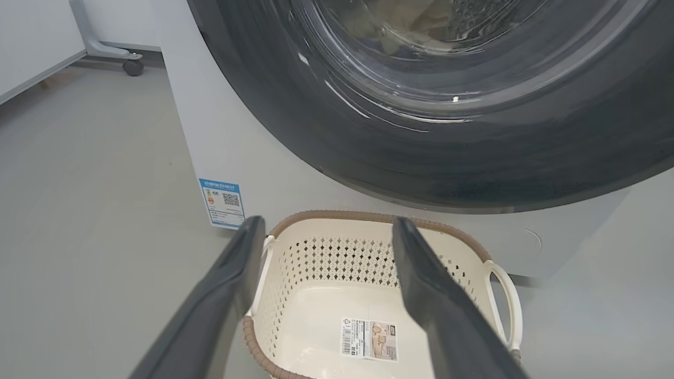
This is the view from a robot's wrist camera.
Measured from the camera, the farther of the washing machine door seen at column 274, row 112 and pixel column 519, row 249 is pixel column 519, row 249.
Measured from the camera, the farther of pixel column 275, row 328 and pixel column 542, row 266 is pixel column 542, row 266.
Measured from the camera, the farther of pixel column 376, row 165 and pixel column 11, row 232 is pixel column 11, row 232.
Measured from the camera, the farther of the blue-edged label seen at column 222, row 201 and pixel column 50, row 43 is pixel column 50, row 43.
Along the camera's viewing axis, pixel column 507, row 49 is 0.341m out.
